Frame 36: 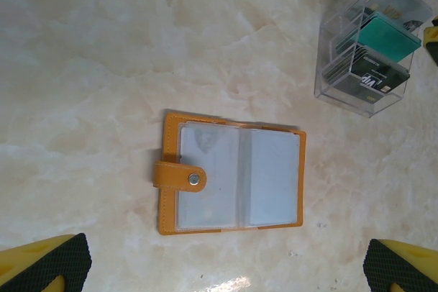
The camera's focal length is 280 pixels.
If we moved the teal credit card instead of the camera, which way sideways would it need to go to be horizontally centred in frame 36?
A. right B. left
B
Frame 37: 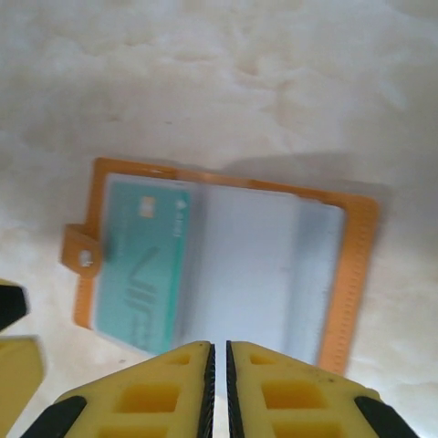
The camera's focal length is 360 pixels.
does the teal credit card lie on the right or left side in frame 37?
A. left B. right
A
